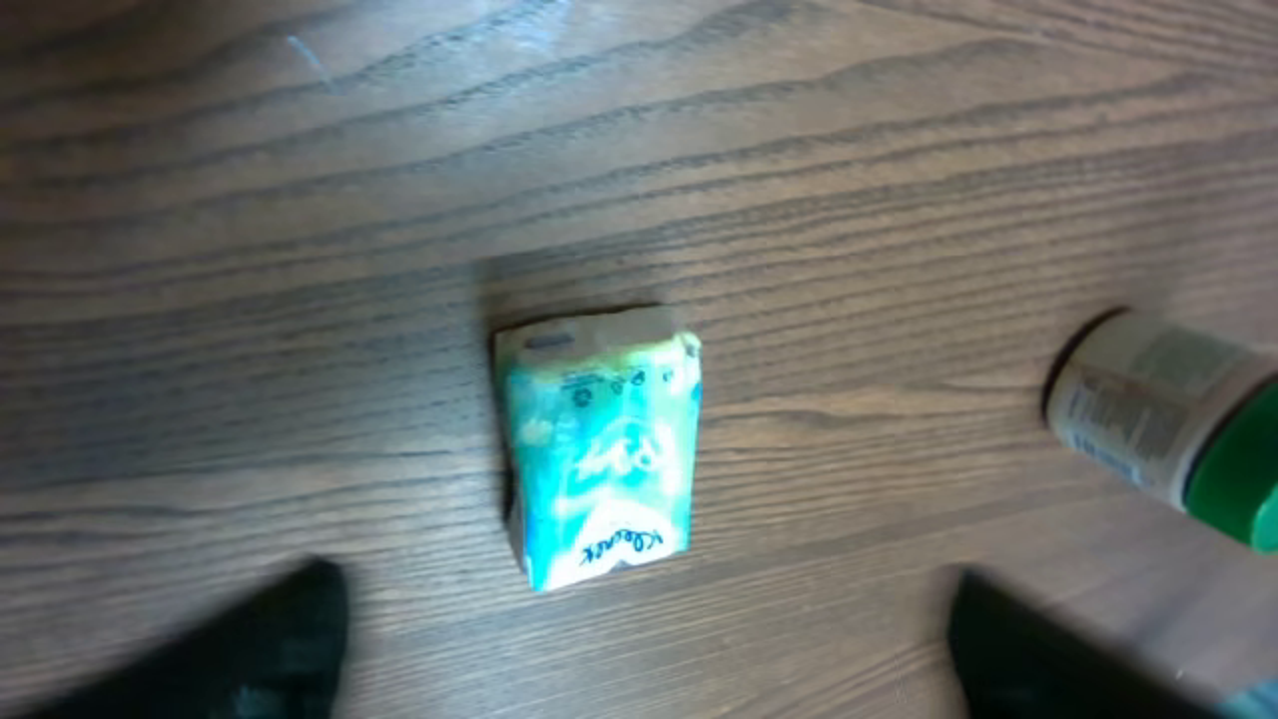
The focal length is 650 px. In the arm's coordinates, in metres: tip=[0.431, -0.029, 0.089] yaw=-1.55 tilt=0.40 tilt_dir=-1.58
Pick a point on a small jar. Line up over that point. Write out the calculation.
Small jar: pixel (1161, 396)
Going straight down, the gripper lands at: (521, 376)
Offset right in the image ≈ 0.242 m
Offset up in the image ≈ -0.050 m
Image right, in the arm's axes = (cos(yaw), sin(yaw)) = (cos(-1.55), sin(-1.55)) = (0.021, -1.000)
Image up, in the arm's axes = (-sin(yaw), cos(yaw)) = (1.000, 0.021)
Move = offset right × image right + offset up × image up = 0.242 × (0.021, -1.000) + (-0.050) × (1.000, 0.021) = (-0.045, -0.243) m
Target = tip + move = (0.431, -0.029) + (-0.045, -0.243) = (0.386, -0.272) m
Length of the move = √((-0.045)² + (-0.243)²) = 0.247 m
Lined up to begin with (within 0.02 m)? 0.247 ≥ 0.02, so no
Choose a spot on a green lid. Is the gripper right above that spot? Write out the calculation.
Green lid: pixel (1231, 498)
Going straight down, the gripper lands at: (521, 376)
Offset right in the image ≈ 0.240 m
Offset up in the image ≈ -0.073 m
Image right, in the arm's axes = (cos(yaw), sin(yaw)) = (cos(-1.55), sin(-1.55)) = (0.021, -1.000)
Image up, in the arm's axes = (-sin(yaw), cos(yaw)) = (1.000, 0.021)
Move = offset right × image right + offset up × image up = 0.240 × (0.021, -1.000) + (-0.073) × (1.000, 0.021) = (-0.068, -0.242) m
Target = tip + move = (0.431, -0.029) + (-0.068, -0.242) = (0.363, -0.271) m
Length of the move = √((-0.068)² + (-0.242)²) = 0.251 m
Lined up (within 0.02 m)? 0.251 ≥ 0.02, so no
